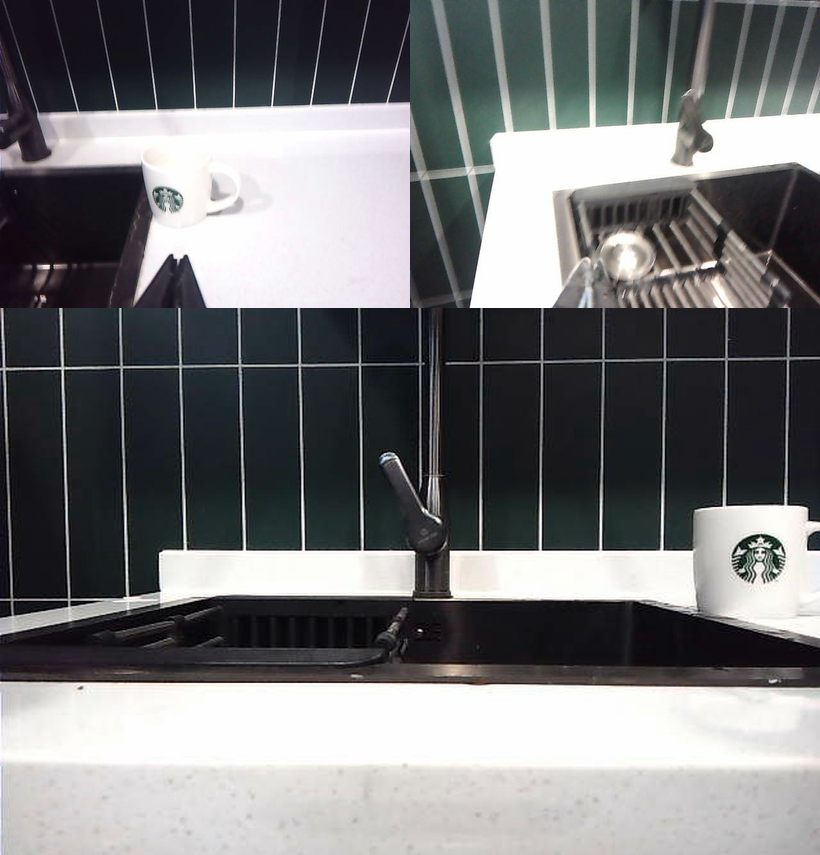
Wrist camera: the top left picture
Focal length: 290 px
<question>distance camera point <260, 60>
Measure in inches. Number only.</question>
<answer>21.2</answer>
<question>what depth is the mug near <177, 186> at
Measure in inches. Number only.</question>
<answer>13.1</answer>
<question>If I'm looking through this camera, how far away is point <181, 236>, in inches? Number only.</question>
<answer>14.1</answer>
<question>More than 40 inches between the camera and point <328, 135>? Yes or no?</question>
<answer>No</answer>
